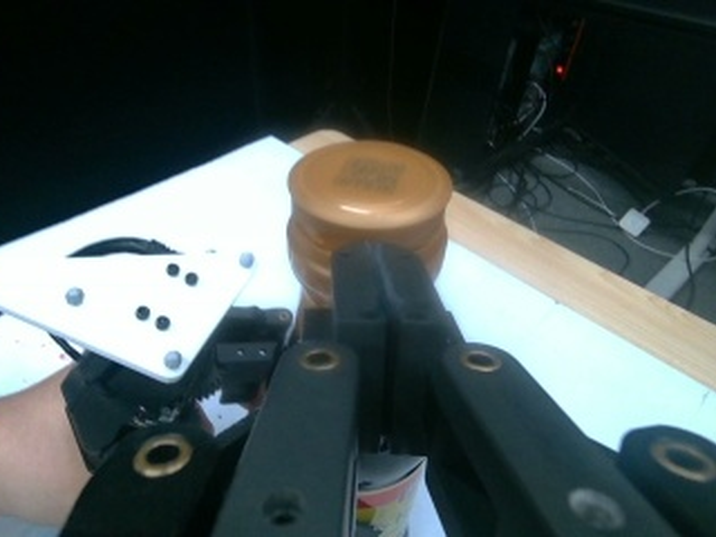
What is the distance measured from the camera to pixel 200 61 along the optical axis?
0.916 meters

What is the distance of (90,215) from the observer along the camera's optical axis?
1.579 ft

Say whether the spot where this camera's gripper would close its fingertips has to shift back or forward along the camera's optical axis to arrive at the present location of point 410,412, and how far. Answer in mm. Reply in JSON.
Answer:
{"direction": "back", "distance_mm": 30}

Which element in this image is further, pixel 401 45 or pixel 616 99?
pixel 616 99

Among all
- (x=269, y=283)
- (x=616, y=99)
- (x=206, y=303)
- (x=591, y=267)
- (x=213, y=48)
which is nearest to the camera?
(x=206, y=303)

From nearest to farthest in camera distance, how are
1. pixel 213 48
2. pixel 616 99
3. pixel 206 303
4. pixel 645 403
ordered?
1. pixel 206 303
2. pixel 645 403
3. pixel 213 48
4. pixel 616 99

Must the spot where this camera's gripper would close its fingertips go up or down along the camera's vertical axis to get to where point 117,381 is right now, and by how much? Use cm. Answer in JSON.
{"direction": "down", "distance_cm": 3.0}

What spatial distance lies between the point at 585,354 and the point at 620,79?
5.266ft

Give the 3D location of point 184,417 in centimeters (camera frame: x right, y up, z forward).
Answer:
(-6.4, -5.5, 17.6)

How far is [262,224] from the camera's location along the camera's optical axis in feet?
1.593

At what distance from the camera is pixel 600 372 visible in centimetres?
37.6

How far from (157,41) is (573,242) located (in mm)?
1320

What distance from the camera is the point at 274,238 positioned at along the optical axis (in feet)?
1.544

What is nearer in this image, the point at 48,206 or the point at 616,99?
the point at 48,206

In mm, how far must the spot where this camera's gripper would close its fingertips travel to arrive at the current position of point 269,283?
323

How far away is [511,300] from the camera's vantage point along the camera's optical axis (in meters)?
0.426

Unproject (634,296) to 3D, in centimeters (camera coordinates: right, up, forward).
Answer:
(25.8, -2.6, 46.7)

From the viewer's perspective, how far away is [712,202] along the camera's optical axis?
1483 mm

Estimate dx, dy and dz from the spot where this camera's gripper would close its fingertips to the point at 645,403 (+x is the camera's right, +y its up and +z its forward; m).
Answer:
(0.203, -0.091, 0.245)

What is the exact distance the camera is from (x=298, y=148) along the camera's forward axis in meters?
0.615

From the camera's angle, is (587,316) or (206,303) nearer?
(206,303)

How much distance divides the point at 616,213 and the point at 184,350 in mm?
1830

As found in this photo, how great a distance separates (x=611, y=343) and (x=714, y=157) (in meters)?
1.369

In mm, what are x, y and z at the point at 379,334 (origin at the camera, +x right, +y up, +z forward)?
(3, -11, 80)

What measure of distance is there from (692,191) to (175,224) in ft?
5.200

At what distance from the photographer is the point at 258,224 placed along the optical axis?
0.485 metres

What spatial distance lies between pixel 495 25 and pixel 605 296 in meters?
1.203
